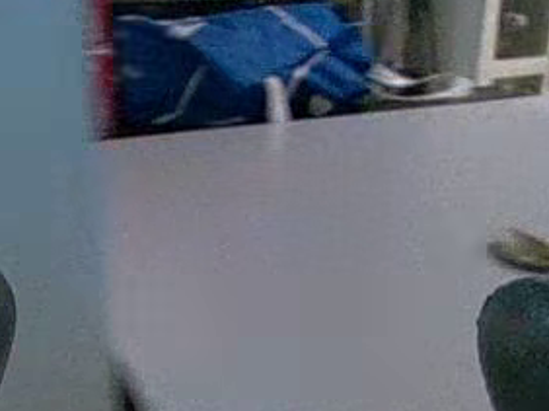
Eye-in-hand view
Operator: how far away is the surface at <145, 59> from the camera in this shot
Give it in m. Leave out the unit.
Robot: 0.970
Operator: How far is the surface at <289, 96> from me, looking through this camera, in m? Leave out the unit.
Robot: 1.020
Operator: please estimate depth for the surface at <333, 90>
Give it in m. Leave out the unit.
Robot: 1.086
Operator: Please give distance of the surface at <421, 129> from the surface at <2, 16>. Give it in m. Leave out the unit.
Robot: 0.696
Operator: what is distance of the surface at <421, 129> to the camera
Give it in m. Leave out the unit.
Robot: 0.971
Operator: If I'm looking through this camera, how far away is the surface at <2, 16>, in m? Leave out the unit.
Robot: 0.338
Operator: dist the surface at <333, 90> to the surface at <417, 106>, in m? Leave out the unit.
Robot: 0.135
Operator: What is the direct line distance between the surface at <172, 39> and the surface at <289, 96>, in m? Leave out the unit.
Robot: 0.165
